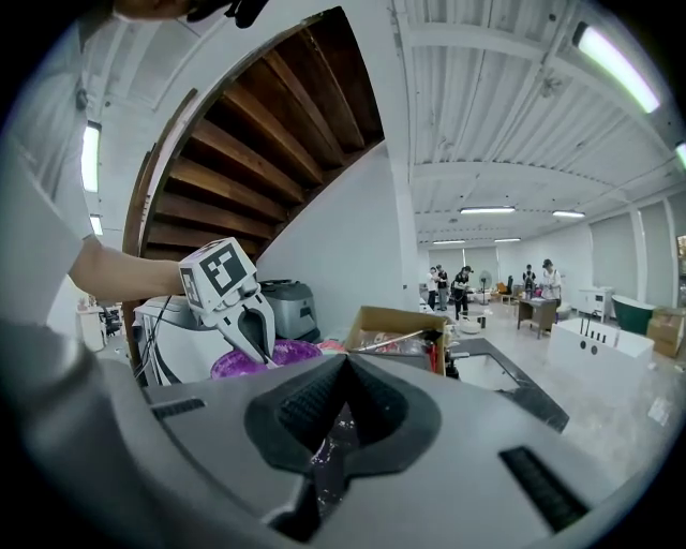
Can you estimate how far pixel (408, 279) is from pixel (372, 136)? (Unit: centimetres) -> 153.2 cm.
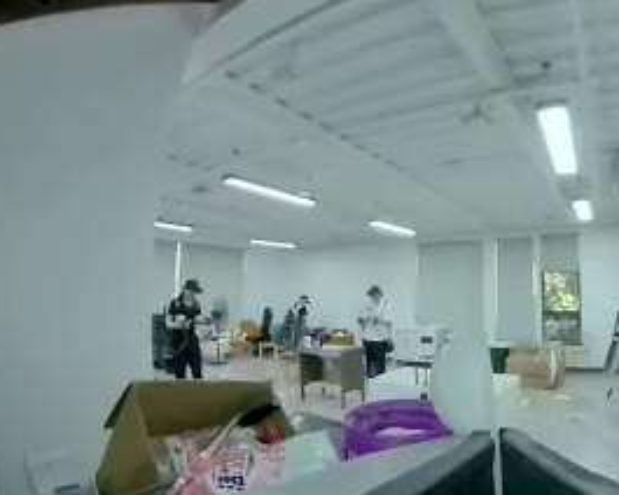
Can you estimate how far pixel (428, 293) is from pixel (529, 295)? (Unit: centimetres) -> 159.3 cm.
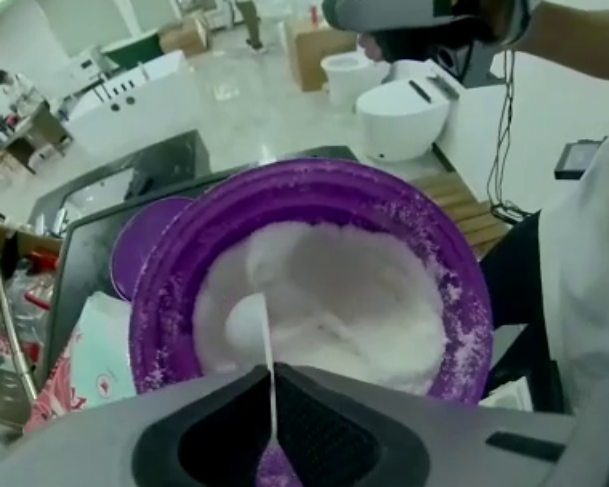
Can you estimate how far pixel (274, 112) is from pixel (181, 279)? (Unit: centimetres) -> 251.2 cm.
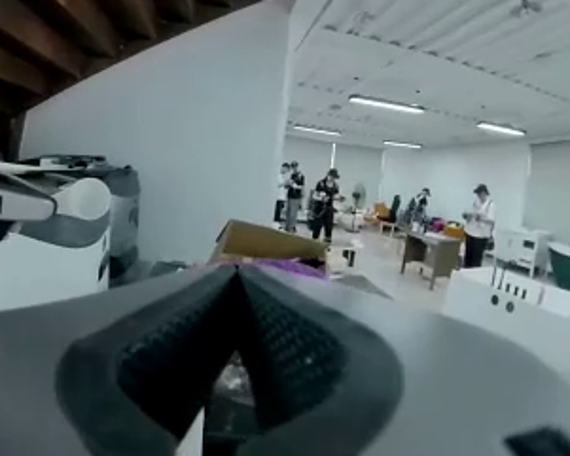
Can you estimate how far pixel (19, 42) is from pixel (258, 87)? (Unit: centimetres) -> 141.7 cm.
